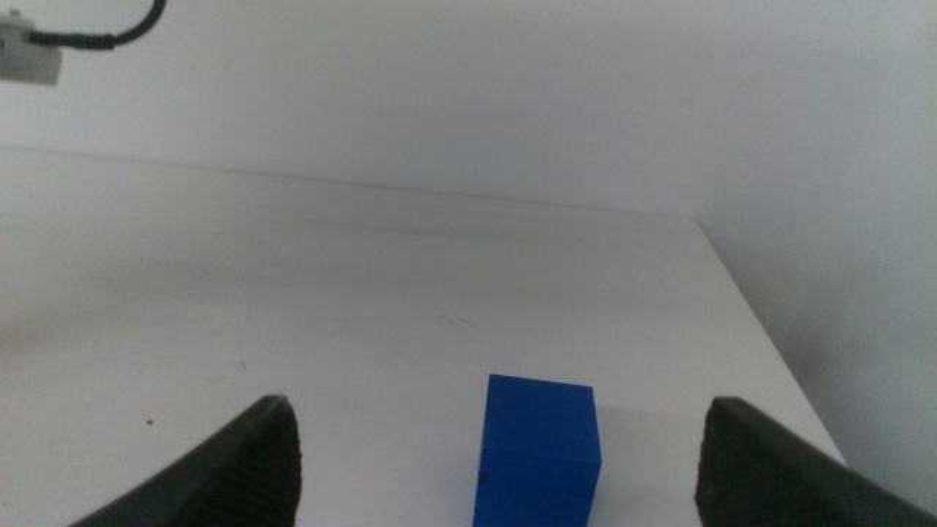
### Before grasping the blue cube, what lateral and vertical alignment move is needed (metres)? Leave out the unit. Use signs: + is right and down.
0.024, 0.088

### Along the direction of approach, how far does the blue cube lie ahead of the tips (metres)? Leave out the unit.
0.121

